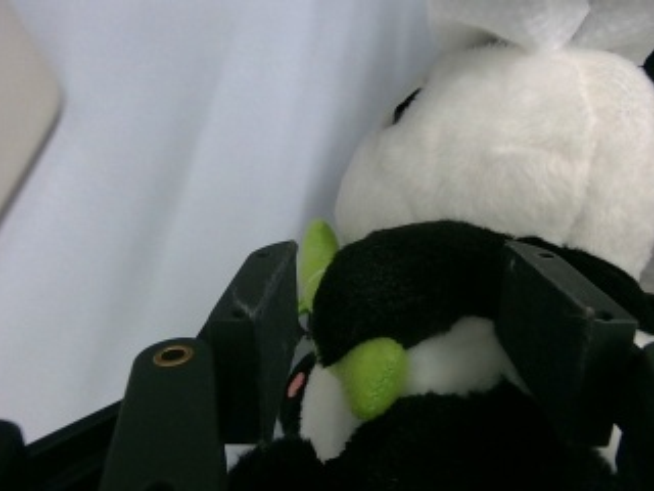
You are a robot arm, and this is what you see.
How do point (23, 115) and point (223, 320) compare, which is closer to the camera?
point (223, 320)
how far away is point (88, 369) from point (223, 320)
7.0 inches
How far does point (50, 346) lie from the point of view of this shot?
8.7 inches
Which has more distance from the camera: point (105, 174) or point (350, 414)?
point (105, 174)
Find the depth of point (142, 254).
9.5 inches
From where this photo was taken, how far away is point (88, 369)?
8.6 inches
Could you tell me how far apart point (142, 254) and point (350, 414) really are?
7.2 inches
